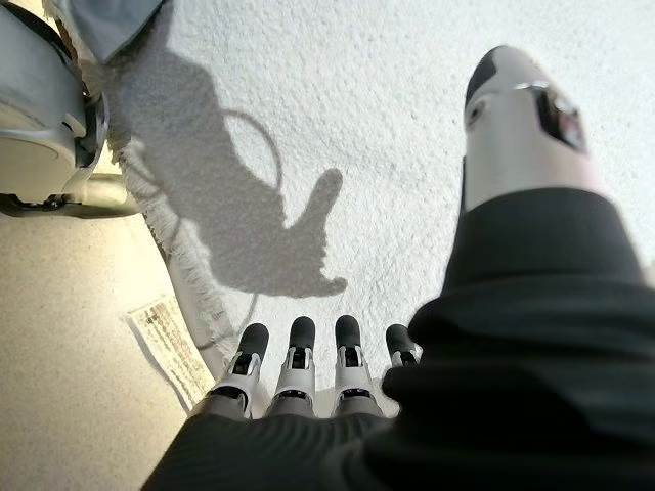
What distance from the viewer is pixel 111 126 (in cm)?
27.9

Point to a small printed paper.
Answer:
[169, 343]

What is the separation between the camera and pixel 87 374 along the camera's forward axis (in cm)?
46.2

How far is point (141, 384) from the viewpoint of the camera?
0.486 meters

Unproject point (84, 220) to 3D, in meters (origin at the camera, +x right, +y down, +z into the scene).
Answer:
(-0.353, -0.044, 0.460)

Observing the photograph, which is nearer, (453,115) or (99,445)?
(453,115)

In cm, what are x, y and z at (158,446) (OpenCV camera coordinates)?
(-26.6, 30.9, 49.7)

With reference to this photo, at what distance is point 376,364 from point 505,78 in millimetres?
238

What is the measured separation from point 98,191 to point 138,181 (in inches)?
9.50

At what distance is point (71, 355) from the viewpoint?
1.495 ft

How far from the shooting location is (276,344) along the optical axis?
11.32 inches

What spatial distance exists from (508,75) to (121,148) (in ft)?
1.036

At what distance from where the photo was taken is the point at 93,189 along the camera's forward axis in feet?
1.515

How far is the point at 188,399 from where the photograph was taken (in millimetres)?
508

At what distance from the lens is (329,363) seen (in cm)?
28.0

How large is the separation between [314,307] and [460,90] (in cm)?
19.1
